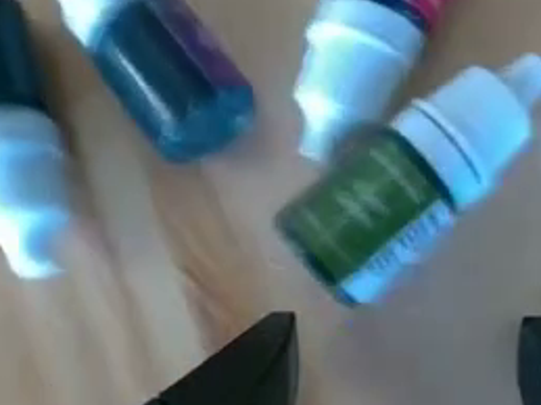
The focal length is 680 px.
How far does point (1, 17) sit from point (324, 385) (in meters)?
0.082

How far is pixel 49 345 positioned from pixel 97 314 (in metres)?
0.010

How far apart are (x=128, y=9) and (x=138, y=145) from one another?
0.079ft

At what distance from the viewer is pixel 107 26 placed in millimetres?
113

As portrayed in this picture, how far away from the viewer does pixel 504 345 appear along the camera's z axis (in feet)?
0.349

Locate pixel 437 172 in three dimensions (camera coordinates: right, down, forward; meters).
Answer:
(0.025, -0.004, 0.097)

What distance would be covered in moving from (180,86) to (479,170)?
0.156 feet

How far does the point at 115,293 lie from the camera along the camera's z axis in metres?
0.121

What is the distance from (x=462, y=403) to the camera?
10.6cm

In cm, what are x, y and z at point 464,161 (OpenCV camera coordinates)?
(2.9, -0.6, 9.8)

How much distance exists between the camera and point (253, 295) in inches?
4.58

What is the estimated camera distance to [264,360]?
86 millimetres

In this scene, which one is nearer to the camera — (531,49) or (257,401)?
(257,401)

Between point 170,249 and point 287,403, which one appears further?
point 170,249

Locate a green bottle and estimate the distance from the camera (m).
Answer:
(404, 176), 0.097 m

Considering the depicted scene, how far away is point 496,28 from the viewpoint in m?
0.116

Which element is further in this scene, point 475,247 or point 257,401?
point 475,247

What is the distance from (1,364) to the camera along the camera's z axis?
12.3cm
